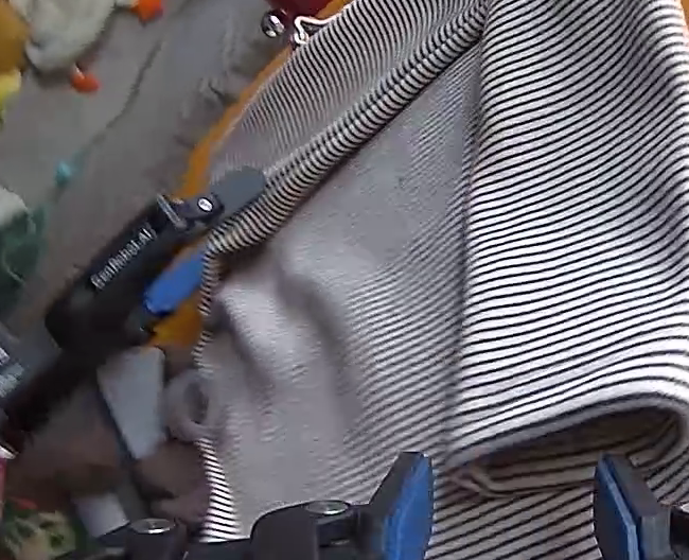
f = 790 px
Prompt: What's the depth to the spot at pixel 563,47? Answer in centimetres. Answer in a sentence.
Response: The z-distance from the camera to the spot at pixel 563,47 is 25.5 cm.

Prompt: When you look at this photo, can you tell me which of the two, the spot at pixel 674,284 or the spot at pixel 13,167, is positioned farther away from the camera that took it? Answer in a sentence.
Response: Out of the spot at pixel 674,284 and the spot at pixel 13,167, the one further from the camera is the spot at pixel 13,167.

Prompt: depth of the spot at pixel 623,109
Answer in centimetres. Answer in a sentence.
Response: The distance between the lens and the spot at pixel 623,109 is 22.5 cm.

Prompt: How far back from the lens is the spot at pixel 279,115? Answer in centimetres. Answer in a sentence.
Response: The spot at pixel 279,115 lies at roughly 45.9 cm from the camera.

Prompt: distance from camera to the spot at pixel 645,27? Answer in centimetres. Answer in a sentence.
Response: The distance between the camera and the spot at pixel 645,27 comes out to 22.7 cm.

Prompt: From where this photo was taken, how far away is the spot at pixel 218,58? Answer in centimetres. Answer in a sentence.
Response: The spot at pixel 218,58 has a depth from the camera of 129.3 cm.

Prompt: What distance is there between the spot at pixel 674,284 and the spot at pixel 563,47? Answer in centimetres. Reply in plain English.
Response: Straight-line distance, the spot at pixel 674,284 to the spot at pixel 563,47: 11.5 cm.

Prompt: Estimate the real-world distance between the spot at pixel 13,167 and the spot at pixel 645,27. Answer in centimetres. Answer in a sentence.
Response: Between the spot at pixel 13,167 and the spot at pixel 645,27, the distance is 237.3 cm.

